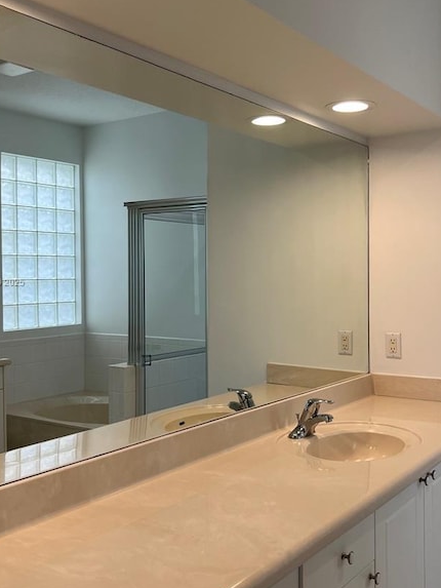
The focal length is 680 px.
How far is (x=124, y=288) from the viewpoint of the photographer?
1.83 meters

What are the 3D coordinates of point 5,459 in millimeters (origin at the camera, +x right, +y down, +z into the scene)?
(-467, 359, 1477)

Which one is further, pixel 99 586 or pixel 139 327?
pixel 139 327

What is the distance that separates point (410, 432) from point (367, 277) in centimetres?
88

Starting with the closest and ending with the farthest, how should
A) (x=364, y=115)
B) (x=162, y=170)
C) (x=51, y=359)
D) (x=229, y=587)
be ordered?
1. (x=229, y=587)
2. (x=51, y=359)
3. (x=162, y=170)
4. (x=364, y=115)

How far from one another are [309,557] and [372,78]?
1.39 metres

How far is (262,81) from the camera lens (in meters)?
2.09

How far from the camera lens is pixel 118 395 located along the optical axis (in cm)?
179

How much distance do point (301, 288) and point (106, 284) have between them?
1.17 metres

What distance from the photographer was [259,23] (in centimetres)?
157

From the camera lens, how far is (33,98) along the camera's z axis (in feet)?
4.95

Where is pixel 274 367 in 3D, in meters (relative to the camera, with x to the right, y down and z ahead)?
(0.21, 0.29, 2.62)

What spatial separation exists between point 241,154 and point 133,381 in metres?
0.94

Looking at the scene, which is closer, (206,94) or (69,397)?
(69,397)

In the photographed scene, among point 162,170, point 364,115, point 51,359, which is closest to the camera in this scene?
point 51,359

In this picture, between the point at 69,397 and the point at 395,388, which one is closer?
the point at 69,397

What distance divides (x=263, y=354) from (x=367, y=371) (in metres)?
0.65

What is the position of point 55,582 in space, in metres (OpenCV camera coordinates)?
(-0.29, 0.50, 1.19)

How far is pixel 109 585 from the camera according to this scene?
1177 millimetres

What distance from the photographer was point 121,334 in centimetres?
181

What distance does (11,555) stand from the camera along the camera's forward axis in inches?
51.7

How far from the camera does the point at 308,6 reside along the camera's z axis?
5.47 feet

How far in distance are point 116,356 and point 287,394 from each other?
959 mm
